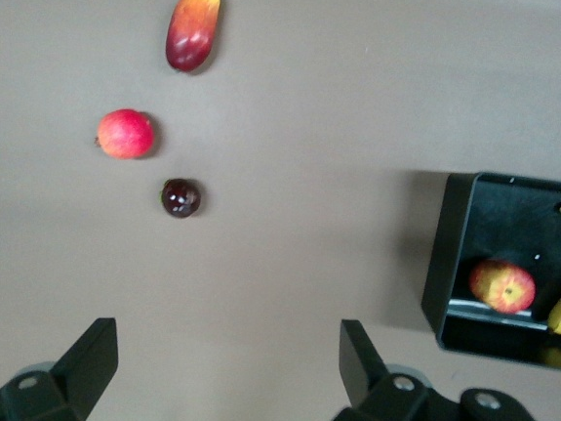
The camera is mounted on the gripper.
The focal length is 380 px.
After a 8 inches push forward along its pointing axis, is the end effector still shy of the small dark round fruit seen at <180, 195>? Answer yes or no.
Yes.
Would you say the small dark round fruit seen at <180, 195> is left or right of the gripper?
Left.
Teleop check: in the wrist view, should I jog up or down to line up with the small dark round fruit seen at <180, 195>, and how far in inches?
Up 1.1 inches.
